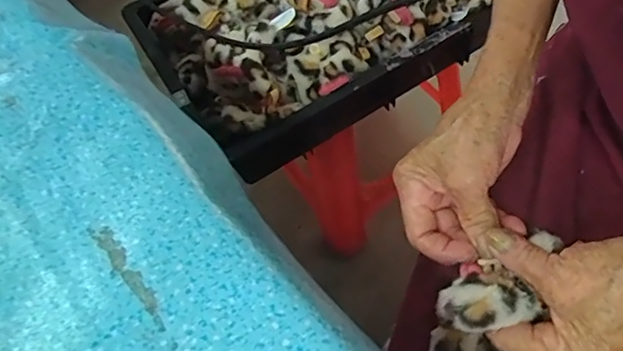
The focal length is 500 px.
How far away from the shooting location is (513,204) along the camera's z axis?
34.0 centimetres

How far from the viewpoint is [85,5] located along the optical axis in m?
1.539

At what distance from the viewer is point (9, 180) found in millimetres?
256

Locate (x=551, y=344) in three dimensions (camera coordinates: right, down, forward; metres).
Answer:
(0.132, 0.092, 0.264)

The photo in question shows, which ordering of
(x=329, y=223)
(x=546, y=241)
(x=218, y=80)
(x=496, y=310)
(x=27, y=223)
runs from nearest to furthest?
(x=27, y=223) < (x=496, y=310) < (x=546, y=241) < (x=218, y=80) < (x=329, y=223)

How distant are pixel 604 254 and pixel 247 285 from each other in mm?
190

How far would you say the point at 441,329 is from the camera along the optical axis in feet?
0.983

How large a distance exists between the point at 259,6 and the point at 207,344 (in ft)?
1.597

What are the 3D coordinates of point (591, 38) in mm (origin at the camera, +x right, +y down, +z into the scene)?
(174, -85, 283)

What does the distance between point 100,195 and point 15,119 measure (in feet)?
0.225

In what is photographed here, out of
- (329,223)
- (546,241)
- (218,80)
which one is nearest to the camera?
(546,241)

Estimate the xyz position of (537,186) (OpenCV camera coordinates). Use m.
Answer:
(0.160, 0.008, 0.335)

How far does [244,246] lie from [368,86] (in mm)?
395

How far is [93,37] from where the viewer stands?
321mm

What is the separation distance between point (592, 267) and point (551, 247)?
0.042 meters

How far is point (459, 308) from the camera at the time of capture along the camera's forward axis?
277mm

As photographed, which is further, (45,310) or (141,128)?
(141,128)

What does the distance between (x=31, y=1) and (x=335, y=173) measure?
1.968 feet

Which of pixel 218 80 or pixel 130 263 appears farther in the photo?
pixel 218 80

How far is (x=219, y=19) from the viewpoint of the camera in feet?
1.995

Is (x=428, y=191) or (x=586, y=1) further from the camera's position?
(x=428, y=191)

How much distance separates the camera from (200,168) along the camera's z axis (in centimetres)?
25.4

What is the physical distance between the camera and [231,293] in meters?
0.207
